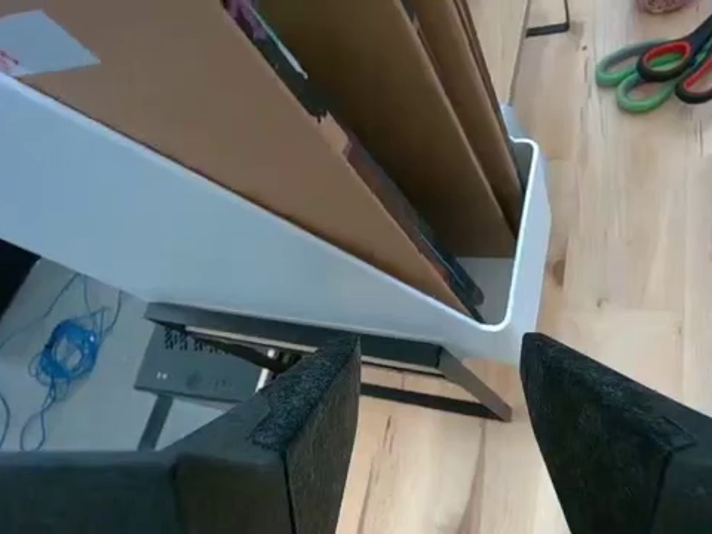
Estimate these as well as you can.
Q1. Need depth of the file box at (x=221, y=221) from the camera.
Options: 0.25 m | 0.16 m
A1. 0.16 m

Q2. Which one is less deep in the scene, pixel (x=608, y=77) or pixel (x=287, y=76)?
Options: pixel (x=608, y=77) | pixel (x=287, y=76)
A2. pixel (x=287, y=76)

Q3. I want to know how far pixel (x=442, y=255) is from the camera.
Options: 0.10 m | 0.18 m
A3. 0.18 m

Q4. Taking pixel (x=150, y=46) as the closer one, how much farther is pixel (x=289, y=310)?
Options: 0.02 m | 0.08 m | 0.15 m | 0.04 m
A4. 0.15 m

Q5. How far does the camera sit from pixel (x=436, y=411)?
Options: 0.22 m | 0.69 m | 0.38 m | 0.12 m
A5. 0.38 m

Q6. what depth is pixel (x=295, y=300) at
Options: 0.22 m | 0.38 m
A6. 0.22 m

